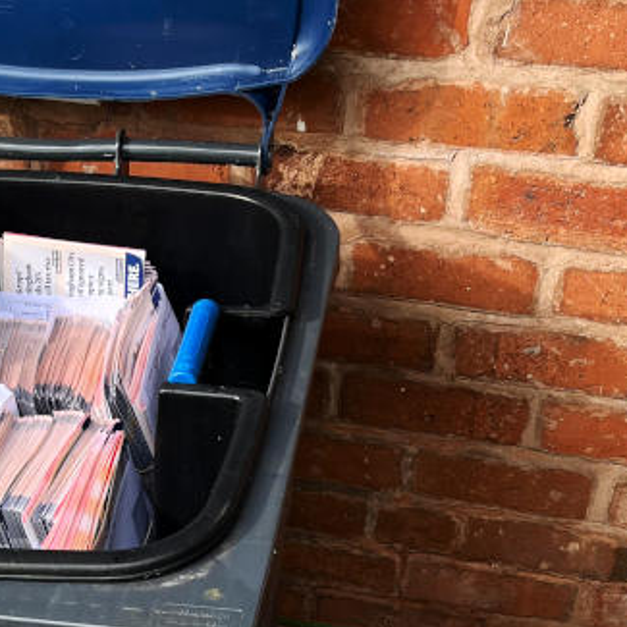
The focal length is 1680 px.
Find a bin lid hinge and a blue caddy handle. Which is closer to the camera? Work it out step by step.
Bin lid hinge: pixel (74, 149), depth ≈ 167.2 cm
Blue caddy handle: pixel (195, 342), depth ≈ 144.9 cm
Compare the depths: 144.9 < 167.2
Closer: blue caddy handle
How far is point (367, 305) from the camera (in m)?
1.81
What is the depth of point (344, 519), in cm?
197.0
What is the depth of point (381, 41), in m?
1.66
